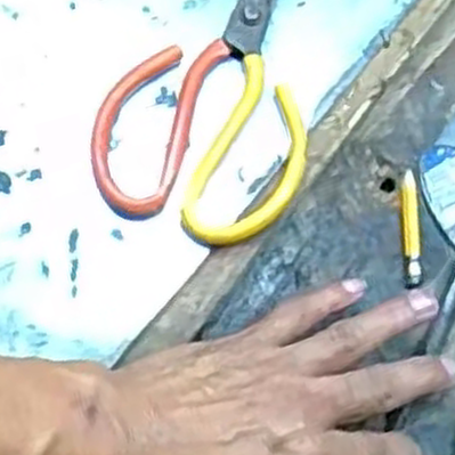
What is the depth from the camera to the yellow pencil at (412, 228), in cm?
46.2
